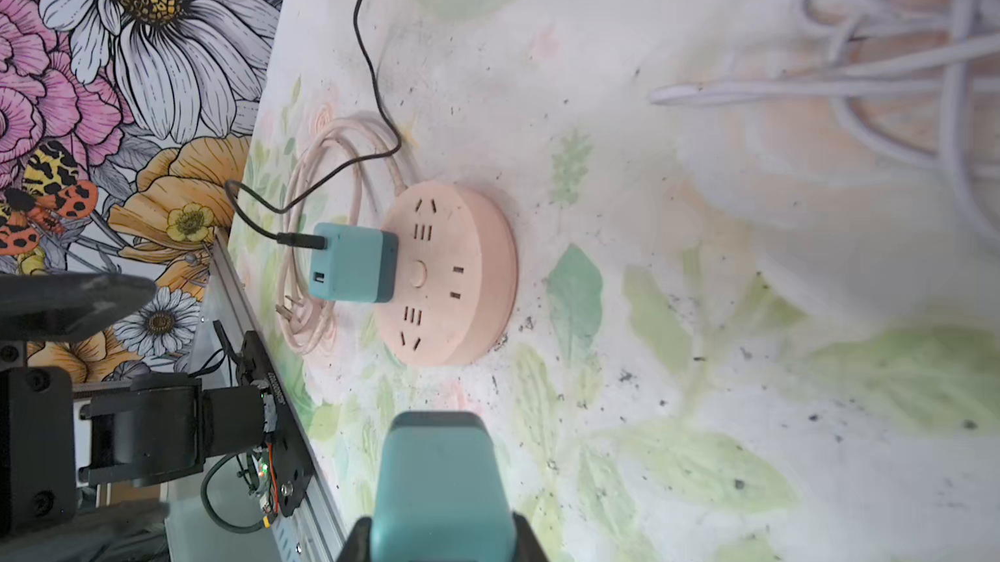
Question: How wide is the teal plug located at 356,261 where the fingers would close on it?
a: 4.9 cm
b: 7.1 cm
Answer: a

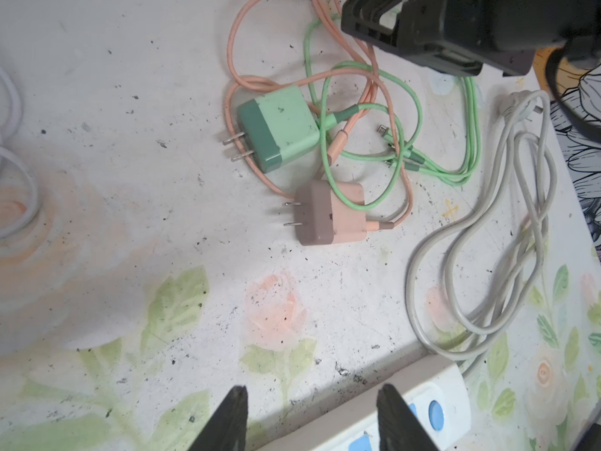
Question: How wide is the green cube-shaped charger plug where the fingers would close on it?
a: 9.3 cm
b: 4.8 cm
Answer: b

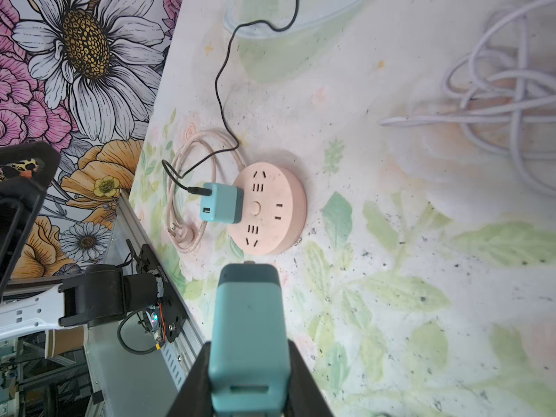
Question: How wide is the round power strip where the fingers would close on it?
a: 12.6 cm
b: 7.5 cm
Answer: b

